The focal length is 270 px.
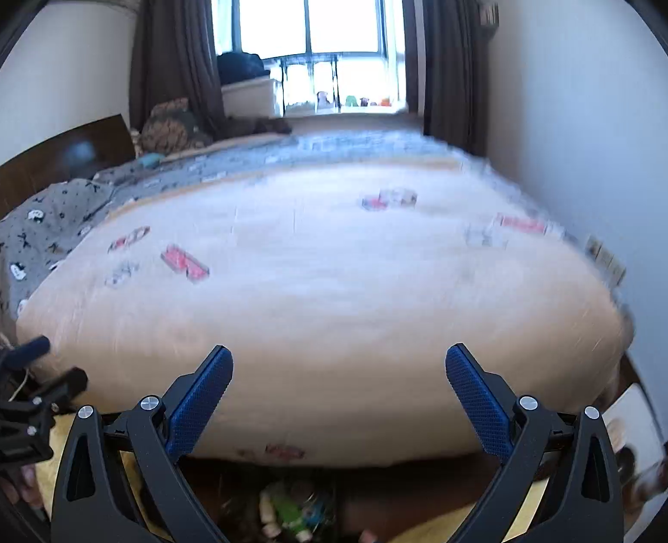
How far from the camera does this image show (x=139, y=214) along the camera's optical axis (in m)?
0.612

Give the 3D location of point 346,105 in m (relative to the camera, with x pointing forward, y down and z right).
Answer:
(2.138, -1.552, 0.115)

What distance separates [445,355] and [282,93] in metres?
2.068

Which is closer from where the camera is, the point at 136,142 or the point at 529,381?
the point at 529,381

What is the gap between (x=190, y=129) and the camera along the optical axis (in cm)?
144.7

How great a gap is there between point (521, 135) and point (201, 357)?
182.5 cm

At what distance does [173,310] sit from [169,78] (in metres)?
2.027

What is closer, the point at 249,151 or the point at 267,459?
the point at 267,459

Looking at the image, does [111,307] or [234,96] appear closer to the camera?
[111,307]

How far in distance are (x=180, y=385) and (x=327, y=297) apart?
0.209 metres

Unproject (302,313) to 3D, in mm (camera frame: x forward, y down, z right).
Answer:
(263, 42, -32)

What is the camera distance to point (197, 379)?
0.267 ft

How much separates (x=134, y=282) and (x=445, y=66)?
6.285ft

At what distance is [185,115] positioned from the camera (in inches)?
55.07

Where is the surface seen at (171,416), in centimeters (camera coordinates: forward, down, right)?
(6.1, 4.4, -5.0)

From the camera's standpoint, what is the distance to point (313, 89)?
79.48 inches

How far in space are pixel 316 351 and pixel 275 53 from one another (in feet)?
8.805

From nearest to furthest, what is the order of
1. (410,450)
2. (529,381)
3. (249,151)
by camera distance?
(529,381) → (410,450) → (249,151)

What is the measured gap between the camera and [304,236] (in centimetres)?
39.4

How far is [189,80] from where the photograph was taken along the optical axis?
50.17 inches

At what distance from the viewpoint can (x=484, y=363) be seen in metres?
0.206

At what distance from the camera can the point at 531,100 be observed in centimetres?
96.3

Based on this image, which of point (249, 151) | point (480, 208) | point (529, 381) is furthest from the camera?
point (249, 151)
